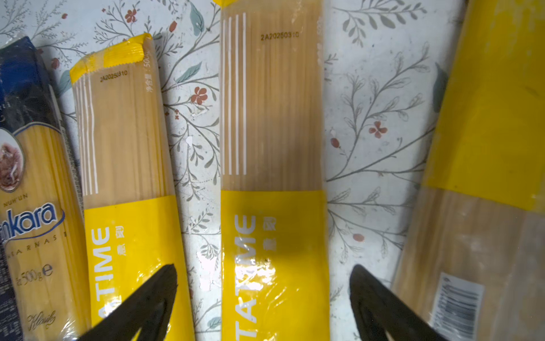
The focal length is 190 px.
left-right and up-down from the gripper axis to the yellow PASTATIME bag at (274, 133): right 10 millimeters and up 46 millimeters
